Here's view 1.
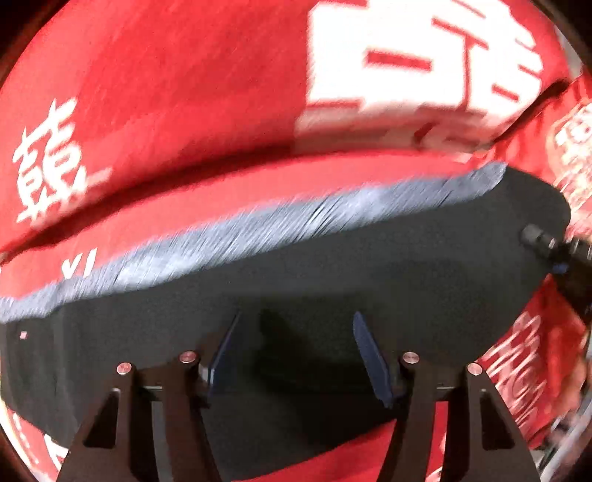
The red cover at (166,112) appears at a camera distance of 11.3 cm.
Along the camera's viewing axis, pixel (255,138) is 15.3 cm out.
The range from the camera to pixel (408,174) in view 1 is 20.7 cm.
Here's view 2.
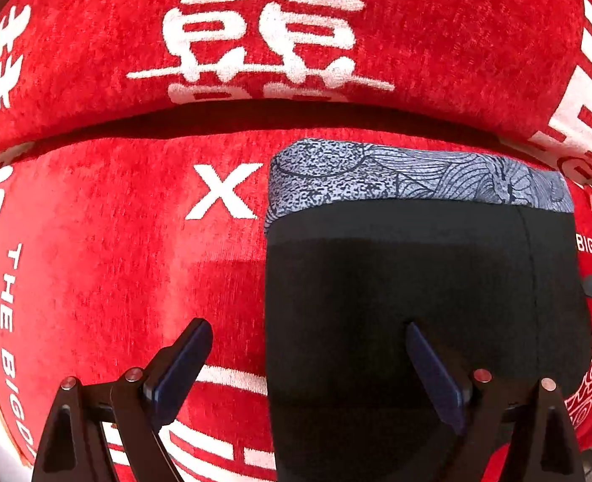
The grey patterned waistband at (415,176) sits 11.4 cm from the camera.
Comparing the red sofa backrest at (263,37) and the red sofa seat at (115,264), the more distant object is the red sofa seat.
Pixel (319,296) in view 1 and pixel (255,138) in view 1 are 12.2 cm apart.
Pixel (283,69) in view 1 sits 11.4 cm from the camera.
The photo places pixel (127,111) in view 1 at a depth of 10.1 cm.
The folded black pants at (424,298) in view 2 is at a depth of 10.6 cm.
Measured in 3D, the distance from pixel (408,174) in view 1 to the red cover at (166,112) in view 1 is 22.4 cm.
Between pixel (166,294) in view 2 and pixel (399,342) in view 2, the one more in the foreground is pixel (399,342) in view 2.
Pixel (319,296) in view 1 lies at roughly 14.9 cm from the camera.
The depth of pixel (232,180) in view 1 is 18.7 cm.
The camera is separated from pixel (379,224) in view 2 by 11.1 cm.
